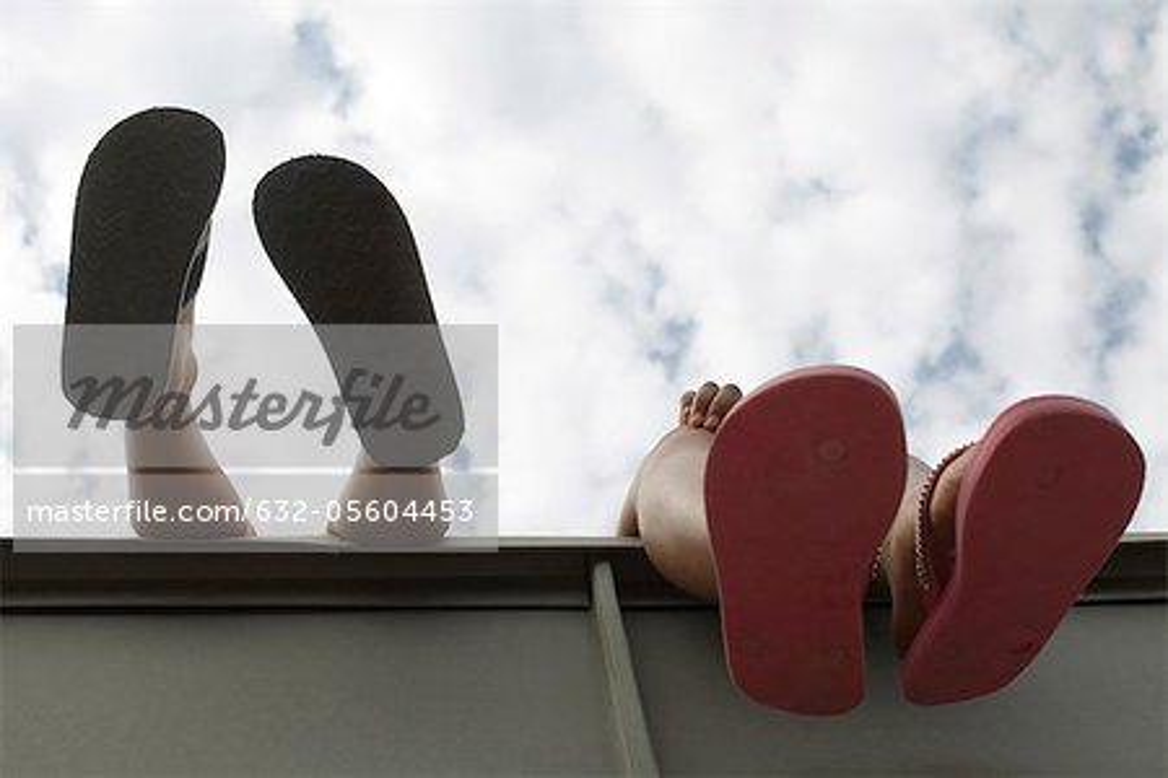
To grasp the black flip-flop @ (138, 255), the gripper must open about 0.1 meters.
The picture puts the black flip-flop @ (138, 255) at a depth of 1.6 meters.
